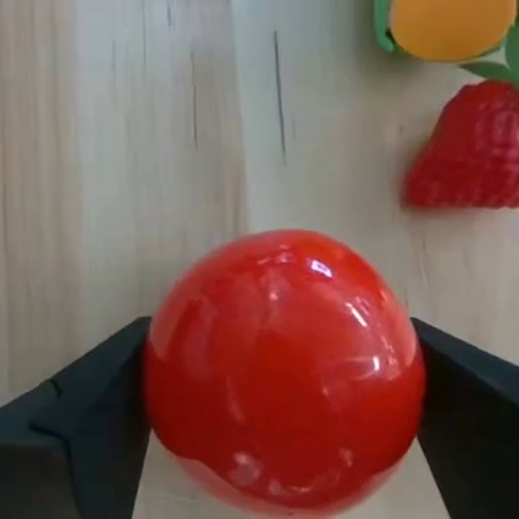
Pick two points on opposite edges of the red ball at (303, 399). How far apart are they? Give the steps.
Actual size ~ 4.8 cm
Endpoints: (193, 267), (377, 487)
Size in the image = sqrt((377 - 193)**2 + (487 - 267)**2) = 287 px
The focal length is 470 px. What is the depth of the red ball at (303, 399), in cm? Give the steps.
Depth = focal length * actual size / size in the image = 470 * 4.8 / 287 = 7.9 cm
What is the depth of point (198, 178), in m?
0.122
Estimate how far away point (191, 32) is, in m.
0.129
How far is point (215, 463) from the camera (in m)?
0.076
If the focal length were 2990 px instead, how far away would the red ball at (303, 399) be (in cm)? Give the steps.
Depth = focal length * actual size / size in the image = 2990 * 4.8 / 287 = 50.0 cm
